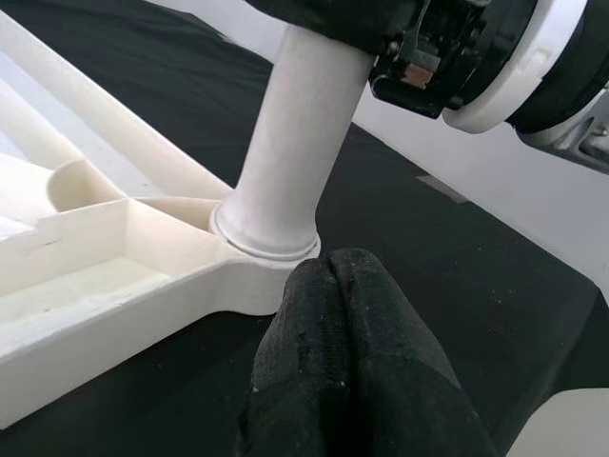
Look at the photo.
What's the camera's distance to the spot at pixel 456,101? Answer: The estimated depth of the spot at pixel 456,101 from the camera is 15.0 cm.
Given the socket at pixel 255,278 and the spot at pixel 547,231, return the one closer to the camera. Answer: Depth-wise, of the socket at pixel 255,278 and the spot at pixel 547,231, the nearer is the socket at pixel 255,278.
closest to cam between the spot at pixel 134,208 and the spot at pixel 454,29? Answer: In this photo, of the spot at pixel 134,208 and the spot at pixel 454,29, the one closer to the camera is the spot at pixel 454,29.
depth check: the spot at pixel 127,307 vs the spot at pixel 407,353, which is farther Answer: In this photo, of the spot at pixel 127,307 and the spot at pixel 407,353, the more distant one is the spot at pixel 127,307.
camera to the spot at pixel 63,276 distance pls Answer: Relative to the camera, the spot at pixel 63,276 sits at a depth of 18.7 cm.
